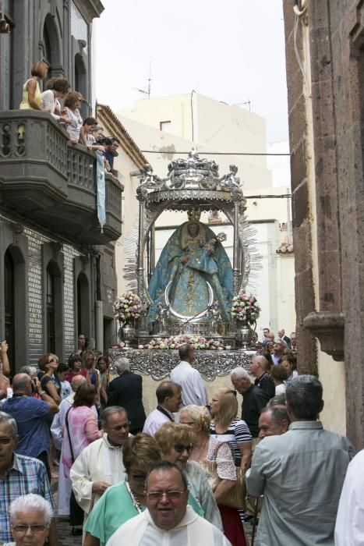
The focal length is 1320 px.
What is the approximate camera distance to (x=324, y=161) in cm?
895

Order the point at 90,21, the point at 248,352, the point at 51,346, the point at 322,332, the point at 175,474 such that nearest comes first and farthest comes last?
the point at 175,474, the point at 322,332, the point at 248,352, the point at 51,346, the point at 90,21

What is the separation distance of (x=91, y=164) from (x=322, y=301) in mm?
17929

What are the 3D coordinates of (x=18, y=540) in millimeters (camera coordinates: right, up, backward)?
(-762, -1246, -6129)

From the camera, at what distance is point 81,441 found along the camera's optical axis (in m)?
12.1

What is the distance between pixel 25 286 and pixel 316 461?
18.2 metres

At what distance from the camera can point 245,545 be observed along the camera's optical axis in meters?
8.67

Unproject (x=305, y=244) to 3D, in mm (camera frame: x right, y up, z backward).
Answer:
(969, 222, -10292)

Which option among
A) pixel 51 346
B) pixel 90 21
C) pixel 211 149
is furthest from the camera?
pixel 211 149

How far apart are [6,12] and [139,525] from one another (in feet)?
66.9

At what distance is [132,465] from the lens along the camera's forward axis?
669 centimetres

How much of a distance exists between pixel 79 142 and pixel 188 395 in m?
11.4

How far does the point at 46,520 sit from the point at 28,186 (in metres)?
16.1

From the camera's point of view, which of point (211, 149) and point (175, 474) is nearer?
point (175, 474)

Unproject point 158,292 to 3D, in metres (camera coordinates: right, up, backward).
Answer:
(-0.45, -0.37, -25.32)

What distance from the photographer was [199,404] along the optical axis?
1533cm

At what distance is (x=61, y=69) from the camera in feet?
95.4

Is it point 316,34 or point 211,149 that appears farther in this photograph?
point 211,149

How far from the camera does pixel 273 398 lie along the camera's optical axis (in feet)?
30.2

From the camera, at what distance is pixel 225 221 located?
5266 cm

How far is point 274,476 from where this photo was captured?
666 centimetres

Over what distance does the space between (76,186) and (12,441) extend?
1774 centimetres

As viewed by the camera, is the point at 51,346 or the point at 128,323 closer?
the point at 128,323
